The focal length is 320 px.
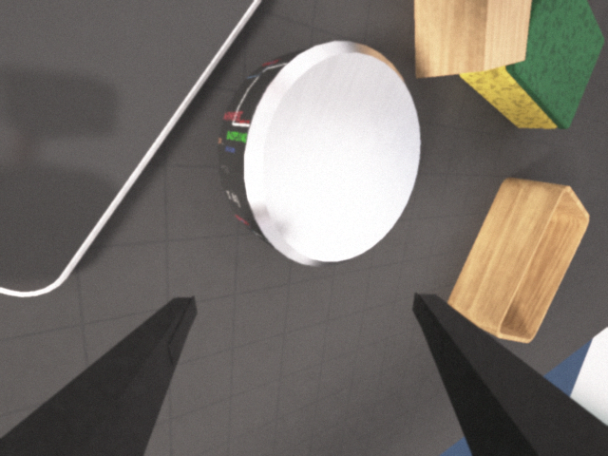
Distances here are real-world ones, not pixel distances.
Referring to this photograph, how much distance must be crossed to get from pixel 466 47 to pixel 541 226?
15.1cm

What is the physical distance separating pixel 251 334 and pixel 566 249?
11.35 inches

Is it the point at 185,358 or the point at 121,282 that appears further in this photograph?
the point at 185,358

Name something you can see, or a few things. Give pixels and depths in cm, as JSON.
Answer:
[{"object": "sponge", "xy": [545, 66], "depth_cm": 18.2}, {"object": "can", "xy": [320, 151], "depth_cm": 11.3}, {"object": "tray", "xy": [513, 254], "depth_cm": 23.9}, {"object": "phone", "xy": [90, 115], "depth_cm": 9.6}]

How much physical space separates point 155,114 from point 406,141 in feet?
0.32

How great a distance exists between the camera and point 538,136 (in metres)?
0.27

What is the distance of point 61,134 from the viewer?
9.4 centimetres

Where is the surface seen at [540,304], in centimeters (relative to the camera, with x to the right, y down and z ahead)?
(21.1, 6.8, 28.8)

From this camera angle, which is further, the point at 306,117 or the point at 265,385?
the point at 265,385

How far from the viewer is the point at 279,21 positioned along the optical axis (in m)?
0.13

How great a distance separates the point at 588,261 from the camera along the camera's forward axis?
45.9cm

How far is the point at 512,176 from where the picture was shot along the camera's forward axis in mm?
266

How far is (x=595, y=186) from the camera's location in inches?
15.13

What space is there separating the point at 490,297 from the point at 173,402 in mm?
223

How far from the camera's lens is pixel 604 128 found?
1.143ft

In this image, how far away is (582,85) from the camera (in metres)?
0.21

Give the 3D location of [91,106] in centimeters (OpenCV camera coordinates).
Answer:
(-6.3, -3.6, 9.6)

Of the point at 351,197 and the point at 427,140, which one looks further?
the point at 427,140
